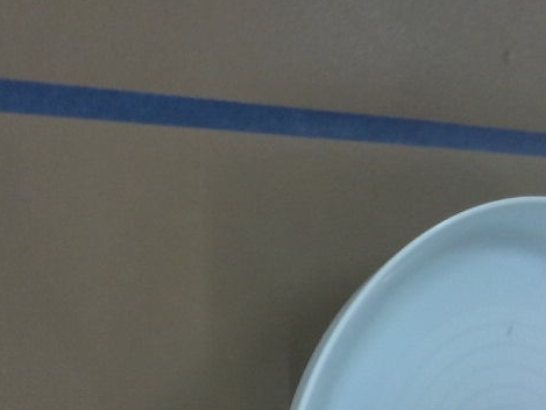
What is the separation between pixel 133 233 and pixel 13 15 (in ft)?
0.291

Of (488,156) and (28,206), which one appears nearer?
(28,206)

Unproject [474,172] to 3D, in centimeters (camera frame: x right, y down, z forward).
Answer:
(9.3, -1.5, 26.2)

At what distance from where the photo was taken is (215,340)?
0.701ft

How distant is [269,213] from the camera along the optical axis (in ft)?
0.739

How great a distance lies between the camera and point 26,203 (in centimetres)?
19.3

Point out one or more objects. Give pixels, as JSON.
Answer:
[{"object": "ringed pale-blue plate", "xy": [470, 380]}]

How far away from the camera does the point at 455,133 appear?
260 mm

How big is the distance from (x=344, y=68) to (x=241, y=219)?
0.080 m

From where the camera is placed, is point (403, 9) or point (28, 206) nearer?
point (28, 206)

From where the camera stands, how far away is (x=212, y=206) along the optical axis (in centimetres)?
21.7

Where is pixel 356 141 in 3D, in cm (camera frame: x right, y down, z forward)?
(3.6, -2.7, 24.1)

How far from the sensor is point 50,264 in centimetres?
19.4

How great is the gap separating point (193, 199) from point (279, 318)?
0.060 meters

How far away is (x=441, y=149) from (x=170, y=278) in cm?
13.6

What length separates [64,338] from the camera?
7.61 inches

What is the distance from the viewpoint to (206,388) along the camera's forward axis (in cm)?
21.1
